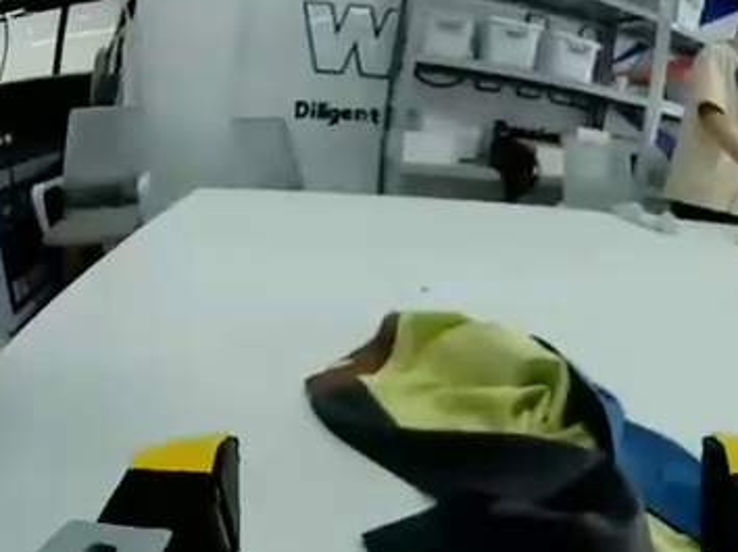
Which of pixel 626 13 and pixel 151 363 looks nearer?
pixel 151 363

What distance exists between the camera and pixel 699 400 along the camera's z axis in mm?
323

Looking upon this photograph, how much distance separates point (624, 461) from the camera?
0.747 feet

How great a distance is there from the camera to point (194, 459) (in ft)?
0.321

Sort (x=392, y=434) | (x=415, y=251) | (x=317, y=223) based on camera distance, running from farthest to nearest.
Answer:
(x=317, y=223)
(x=415, y=251)
(x=392, y=434)

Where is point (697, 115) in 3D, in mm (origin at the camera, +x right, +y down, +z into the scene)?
(1182, -597, 1222)

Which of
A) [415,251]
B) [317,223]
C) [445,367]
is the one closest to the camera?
[445,367]

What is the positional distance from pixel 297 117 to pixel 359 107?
15.32 inches

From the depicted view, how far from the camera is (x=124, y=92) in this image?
1.987 metres

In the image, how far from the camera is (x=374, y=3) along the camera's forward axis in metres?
2.345

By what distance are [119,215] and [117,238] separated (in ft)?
0.359

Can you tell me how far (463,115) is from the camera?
2634 mm

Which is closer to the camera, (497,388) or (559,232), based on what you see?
(497,388)

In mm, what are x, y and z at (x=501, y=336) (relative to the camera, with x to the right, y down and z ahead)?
(101, 47, 329)

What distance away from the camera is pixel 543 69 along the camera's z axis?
204.0 cm

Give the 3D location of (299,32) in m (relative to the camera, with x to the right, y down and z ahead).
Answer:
(-0.493, -1.433, 2.370)

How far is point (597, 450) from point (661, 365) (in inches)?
9.00

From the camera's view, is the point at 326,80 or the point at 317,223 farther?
the point at 326,80

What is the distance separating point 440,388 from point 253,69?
2.562 m

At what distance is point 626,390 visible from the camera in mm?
352

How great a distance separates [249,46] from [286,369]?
2.526m

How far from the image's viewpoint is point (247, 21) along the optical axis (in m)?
2.296

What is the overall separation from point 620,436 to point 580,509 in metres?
0.068
